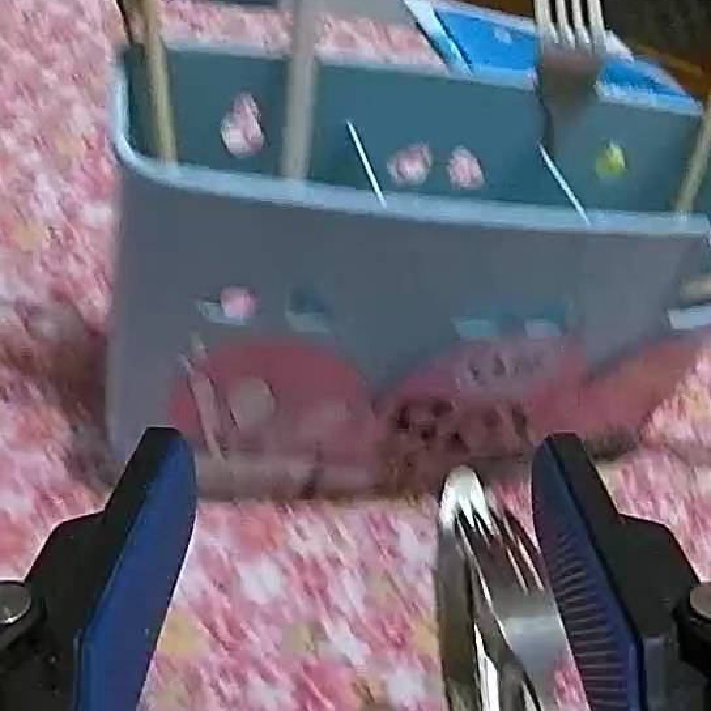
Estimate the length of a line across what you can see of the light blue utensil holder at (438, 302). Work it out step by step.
Actual span ≈ 12.2 cm
Opposite edges: (393, 487), (435, 69)
Span in the image = √((435 − 393)² + (487 − 69)²) = 420 px
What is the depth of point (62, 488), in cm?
20.8
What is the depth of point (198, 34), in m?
0.441
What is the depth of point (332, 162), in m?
0.230
